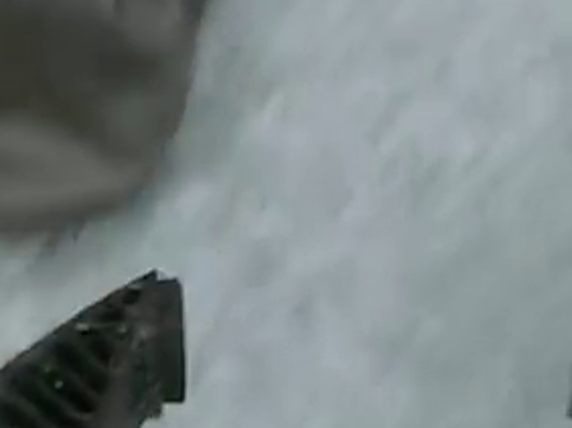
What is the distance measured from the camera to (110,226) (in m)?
0.289

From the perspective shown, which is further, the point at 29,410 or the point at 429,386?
the point at 429,386

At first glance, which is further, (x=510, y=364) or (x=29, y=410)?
(x=510, y=364)

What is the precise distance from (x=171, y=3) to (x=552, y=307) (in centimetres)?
17.4

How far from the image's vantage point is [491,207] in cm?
32.7

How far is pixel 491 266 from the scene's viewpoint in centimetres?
33.0

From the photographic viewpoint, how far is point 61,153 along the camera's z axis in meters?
0.281

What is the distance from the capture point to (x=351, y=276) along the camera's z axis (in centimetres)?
31.5

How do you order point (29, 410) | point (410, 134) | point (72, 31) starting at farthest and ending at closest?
point (410, 134) > point (72, 31) > point (29, 410)

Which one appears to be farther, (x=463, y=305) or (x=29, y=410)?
(x=463, y=305)

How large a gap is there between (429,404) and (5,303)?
0.493ft

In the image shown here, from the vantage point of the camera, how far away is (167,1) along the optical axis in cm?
28.4

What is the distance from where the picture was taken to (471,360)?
1.092 feet

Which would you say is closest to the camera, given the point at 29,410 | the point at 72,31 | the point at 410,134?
the point at 29,410

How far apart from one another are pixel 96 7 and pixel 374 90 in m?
0.096

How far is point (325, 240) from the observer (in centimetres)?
31.1

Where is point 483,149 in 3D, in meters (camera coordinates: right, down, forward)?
(0.069, -0.023, 0.323)

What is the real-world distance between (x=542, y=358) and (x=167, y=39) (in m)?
0.177

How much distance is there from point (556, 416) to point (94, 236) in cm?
18.2

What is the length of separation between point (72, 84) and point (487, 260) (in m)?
0.156

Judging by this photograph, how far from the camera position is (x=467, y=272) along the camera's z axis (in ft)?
1.076

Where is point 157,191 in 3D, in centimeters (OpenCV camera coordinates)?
(-4.1, -0.7, 29.2)

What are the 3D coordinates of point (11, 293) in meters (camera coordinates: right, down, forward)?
(-0.085, 0.024, 0.282)
